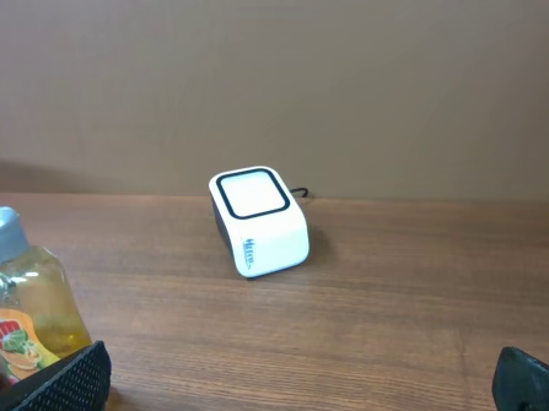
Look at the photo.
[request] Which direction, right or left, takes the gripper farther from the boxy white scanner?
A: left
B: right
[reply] B: right
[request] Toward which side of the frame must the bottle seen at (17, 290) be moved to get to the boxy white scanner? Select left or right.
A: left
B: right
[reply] B: right
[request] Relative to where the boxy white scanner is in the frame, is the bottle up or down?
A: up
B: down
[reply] B: down
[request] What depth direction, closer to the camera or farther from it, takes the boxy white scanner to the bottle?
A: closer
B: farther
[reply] A: closer
